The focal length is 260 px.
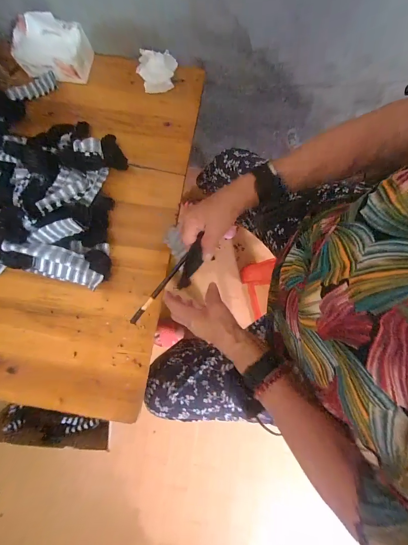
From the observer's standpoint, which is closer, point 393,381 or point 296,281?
point 393,381

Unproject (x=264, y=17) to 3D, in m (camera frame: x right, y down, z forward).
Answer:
(0.116, -0.487, 0.452)

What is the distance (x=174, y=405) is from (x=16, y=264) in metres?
0.393

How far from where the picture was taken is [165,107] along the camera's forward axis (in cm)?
54.3

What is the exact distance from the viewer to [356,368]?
224 millimetres

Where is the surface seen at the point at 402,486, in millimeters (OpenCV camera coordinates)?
(143, 152, 189)

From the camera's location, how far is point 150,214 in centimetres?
53.0

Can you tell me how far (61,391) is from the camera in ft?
1.624

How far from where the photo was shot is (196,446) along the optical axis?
0.970m

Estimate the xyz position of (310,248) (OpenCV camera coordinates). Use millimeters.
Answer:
(152, -34, 356)

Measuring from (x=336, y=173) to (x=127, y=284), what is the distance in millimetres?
406

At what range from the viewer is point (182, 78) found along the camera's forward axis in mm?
549

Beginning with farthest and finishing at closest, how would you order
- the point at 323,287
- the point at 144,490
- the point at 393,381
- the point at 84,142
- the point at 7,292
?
the point at 144,490, the point at 7,292, the point at 84,142, the point at 323,287, the point at 393,381

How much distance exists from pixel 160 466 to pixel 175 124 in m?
1.032

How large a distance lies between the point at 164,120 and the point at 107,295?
391 mm

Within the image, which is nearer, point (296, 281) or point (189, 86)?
point (296, 281)

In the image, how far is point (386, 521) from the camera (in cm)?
20.1

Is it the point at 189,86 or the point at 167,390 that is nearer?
the point at 167,390

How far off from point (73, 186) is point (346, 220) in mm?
444

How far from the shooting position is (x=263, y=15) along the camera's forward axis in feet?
1.473

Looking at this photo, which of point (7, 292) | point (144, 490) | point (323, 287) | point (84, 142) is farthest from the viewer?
point (144, 490)

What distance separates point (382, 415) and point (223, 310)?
0.229 metres

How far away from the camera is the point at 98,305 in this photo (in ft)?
1.671
